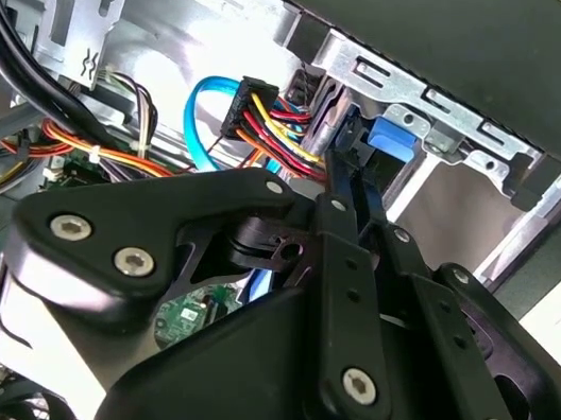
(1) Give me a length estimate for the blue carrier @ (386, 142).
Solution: In real life, the blue carrier @ (386, 142) is about 1.7 cm long.
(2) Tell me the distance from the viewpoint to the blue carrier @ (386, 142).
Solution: The camera's distance to the blue carrier @ (386, 142) comes out to 14.7 cm.
